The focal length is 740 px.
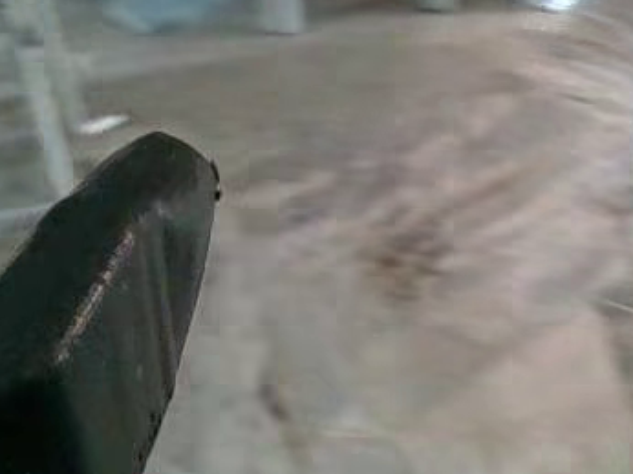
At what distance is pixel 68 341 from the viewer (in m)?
0.065

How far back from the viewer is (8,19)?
1.058 meters

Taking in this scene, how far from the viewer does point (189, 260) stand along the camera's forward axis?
0.308ft

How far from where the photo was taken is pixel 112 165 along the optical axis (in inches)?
3.67

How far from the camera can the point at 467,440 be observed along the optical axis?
3.152ft

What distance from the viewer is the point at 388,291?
1.142 meters

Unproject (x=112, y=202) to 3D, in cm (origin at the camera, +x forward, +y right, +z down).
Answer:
(8.0, -2.1, -0.4)

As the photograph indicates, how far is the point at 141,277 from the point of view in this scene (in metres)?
0.078

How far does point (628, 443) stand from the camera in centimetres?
94.6

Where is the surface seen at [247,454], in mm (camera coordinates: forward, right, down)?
(967, -82, 269)

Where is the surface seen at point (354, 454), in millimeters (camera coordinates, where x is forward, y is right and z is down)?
(957, 50, 271)

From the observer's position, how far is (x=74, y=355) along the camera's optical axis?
65 mm
